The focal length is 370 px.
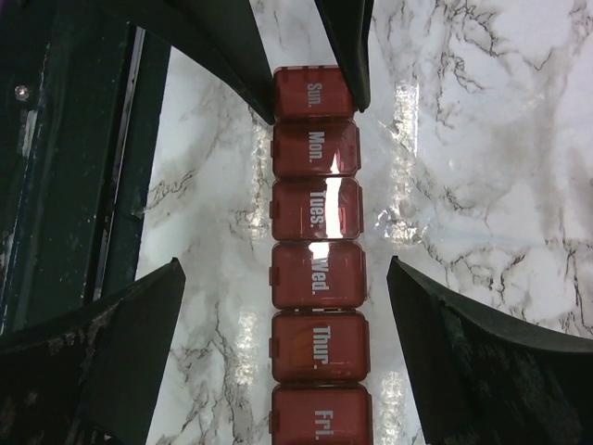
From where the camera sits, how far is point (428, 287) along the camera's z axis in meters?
0.112

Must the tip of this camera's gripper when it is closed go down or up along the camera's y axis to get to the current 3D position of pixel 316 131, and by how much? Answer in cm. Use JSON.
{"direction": "up", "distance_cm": 6.2}

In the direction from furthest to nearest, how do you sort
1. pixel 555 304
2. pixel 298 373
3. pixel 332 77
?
pixel 555 304
pixel 332 77
pixel 298 373

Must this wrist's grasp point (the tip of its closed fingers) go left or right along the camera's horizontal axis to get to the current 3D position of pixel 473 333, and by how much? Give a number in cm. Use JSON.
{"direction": "right", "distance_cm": 4.4}

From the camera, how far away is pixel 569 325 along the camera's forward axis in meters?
0.208

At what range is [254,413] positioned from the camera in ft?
0.741

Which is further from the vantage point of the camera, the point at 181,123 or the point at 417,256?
the point at 181,123

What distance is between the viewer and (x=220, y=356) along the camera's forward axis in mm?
233

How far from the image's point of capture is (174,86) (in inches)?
10.30

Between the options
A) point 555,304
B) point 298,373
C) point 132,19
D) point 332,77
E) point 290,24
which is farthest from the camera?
point 290,24

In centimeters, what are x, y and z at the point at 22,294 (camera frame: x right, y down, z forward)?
(-19.8, 5.0, 25.8)

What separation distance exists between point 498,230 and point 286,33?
0.192 meters

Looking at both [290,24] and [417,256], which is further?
[290,24]

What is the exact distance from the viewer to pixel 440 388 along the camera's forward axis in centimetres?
9.6

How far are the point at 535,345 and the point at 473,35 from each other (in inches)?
9.28

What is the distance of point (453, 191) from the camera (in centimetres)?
22.6

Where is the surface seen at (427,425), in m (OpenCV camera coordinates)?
(0.038, 0.060, 0.107)

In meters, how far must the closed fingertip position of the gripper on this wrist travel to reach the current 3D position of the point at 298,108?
0.076

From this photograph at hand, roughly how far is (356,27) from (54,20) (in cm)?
27.5

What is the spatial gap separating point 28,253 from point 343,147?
0.244m

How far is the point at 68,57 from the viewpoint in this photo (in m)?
0.275

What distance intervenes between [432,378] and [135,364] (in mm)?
86

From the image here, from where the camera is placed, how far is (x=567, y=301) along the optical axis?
0.209 metres

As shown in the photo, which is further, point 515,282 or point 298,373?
point 515,282

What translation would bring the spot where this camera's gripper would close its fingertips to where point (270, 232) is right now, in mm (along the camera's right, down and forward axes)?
(-13, -15, 89)

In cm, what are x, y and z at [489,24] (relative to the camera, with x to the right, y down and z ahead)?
(12.5, -13.1, 23.5)

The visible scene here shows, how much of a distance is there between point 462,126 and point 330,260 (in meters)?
0.142
